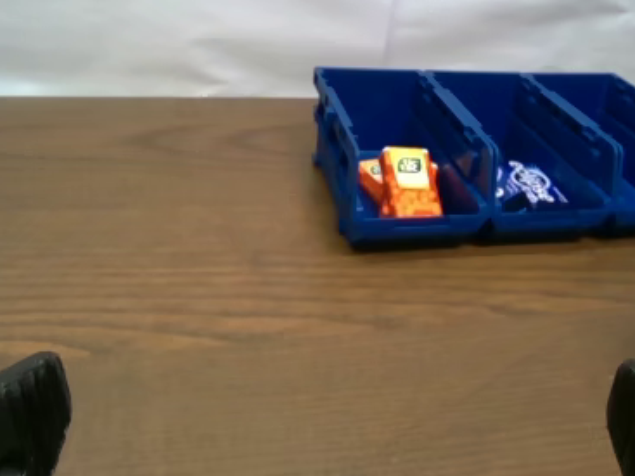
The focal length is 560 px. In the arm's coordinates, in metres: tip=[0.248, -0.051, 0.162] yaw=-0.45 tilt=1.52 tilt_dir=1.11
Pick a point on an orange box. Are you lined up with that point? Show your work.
Orange box: at (410, 172)
Where the gripper would land if lowered straight down: below the picture
Error right in the picture ~ 0.055 m
Error up in the picture ~ 0.300 m
Picture right, in the arm's axes = (cos(yaw), sin(yaw)) = (cos(-0.45), sin(-0.45)) = (0.900, -0.435)
Picture up, in the arm's axes = (-sin(yaw), cos(yaw)) = (0.435, 0.900)
Move = error right * picture right + error up * picture up = 0.055 * (0.900, -0.435) + 0.300 * (0.435, 0.900) = (0.180, 0.246) m
Target = tip + move = (0.248, -0.051) + (0.180, 0.246) = (0.428, 0.195) m
Distance to move = sqrt(0.180**2 + 0.246**2) = 0.305 m
Lined up (within 0.02 m)? 0.305 >= 0.02, so no
